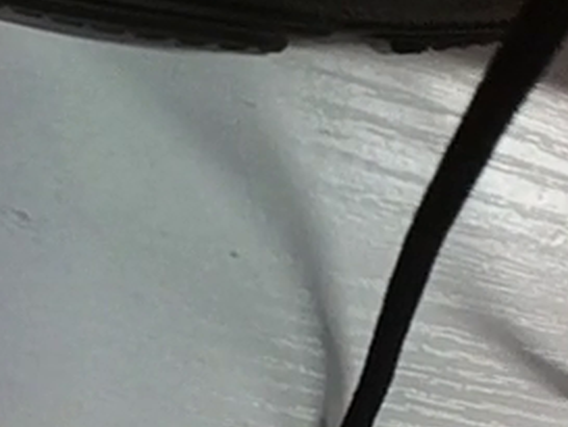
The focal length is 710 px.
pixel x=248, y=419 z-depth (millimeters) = 95
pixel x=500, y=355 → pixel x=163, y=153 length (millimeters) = 56
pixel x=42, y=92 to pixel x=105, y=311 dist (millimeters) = 30
